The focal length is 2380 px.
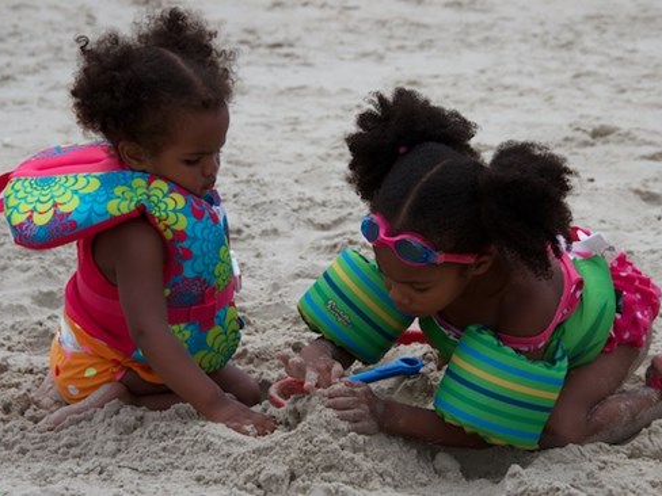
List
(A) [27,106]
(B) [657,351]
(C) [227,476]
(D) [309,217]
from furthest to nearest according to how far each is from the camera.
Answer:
(A) [27,106] > (D) [309,217] > (B) [657,351] > (C) [227,476]

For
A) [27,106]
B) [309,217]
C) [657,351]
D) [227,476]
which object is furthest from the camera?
[27,106]

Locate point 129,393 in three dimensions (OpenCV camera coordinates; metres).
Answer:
(-0.58, 0.42, 6.81)

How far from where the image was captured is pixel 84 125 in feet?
21.5

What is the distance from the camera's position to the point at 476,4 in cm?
1756

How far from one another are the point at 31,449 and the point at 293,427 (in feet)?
2.31

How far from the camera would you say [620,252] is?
275 inches

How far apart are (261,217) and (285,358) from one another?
11.0 feet

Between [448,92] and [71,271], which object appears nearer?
[71,271]

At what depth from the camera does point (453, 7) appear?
1750 cm

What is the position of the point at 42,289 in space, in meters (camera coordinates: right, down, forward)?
(-1.03, 0.15, 8.51)

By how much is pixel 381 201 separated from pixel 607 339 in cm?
88

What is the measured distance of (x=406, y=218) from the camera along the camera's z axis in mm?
5909

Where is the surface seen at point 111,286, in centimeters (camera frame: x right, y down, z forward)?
(-61, 11, 659)

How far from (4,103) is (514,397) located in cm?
733

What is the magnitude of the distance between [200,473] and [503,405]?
797 millimetres

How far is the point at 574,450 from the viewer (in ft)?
20.3

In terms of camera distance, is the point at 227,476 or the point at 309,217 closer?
the point at 227,476

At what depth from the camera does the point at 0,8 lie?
55.2 ft

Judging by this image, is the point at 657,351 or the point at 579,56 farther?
the point at 579,56

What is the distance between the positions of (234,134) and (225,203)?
1876 mm

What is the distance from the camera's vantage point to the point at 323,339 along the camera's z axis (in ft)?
23.0

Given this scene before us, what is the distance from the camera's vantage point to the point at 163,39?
672 cm
